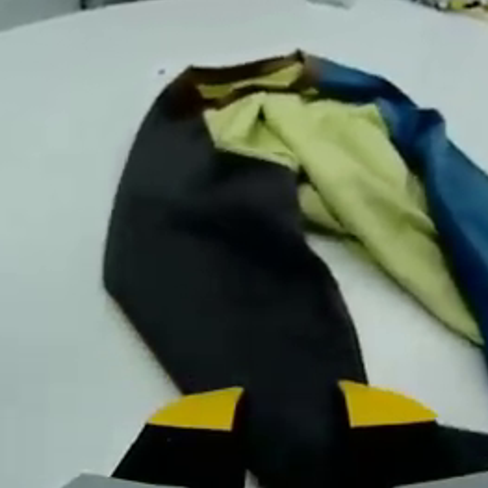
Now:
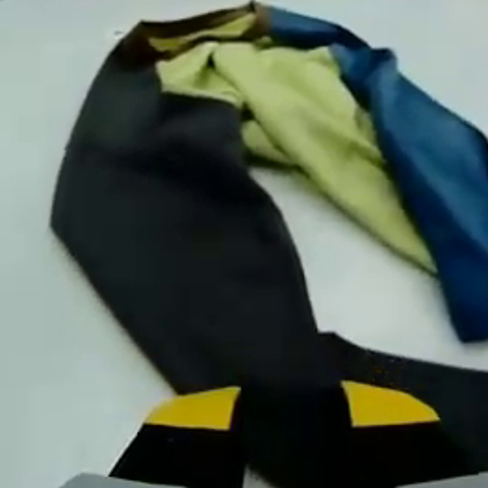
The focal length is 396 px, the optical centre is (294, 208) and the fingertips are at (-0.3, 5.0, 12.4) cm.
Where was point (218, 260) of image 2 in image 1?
[276, 331]
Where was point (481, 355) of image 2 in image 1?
out of view
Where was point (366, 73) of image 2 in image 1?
[415, 135]
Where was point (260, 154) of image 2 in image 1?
[315, 221]
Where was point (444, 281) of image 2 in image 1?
out of view
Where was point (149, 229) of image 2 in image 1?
[206, 295]
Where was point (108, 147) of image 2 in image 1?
[159, 202]
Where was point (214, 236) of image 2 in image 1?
[272, 305]
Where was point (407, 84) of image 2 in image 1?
[457, 152]
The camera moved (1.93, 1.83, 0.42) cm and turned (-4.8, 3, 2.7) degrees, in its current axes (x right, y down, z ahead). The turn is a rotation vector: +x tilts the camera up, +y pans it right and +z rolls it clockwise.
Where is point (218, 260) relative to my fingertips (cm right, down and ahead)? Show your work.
Same point in image 1: (276, 331)
Lens distortion: small
Without the rotation = (276, 331) rotated by (4.8, -3, -2.7) degrees = (261, 297)
Parallax in x = 261 − 218 = 43 px
Pixels from centre = 261 − 294 = -33 px
Depth = (focal length × move right − pixels from centre × move ahead) / parallax = (396 × 1.93 − (-33) × 0.42) / 43 = (764.28 − (-13.86)) / 43 = 778.14 / 43 = 18.1 cm
Right of the camera = (x − centre x) × depth / focal length = (218 − 294) × 18.1 / 396 = -3.5 cm
Down from the camera = (y − centre y) × depth / focal length = (260 − 208) × 18.1 / 396 = 2.4 cm
Offset = (right, down, depth) − fingertips = (-3.5, 2.4, 18.1) − (-0.3, 5.0, 12.4) = (-3.2, -2.6, 5.7) cm
Between the fingers? no
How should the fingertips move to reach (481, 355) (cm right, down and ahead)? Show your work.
Same point in image 1: out of view, so can't triangulate
Estimated depth ≈ 15.4 cm
Right of the camera ≈ 8.4 cm
Down from the camera ≈ 6.6 cm
Offset = (right, down, depth) − fingertips = (8.4, 6.6, 15.4) − (-0.3, 5.0, 12.4) = (8.7, 1.6, 3.0) cm
Between the fingers? no
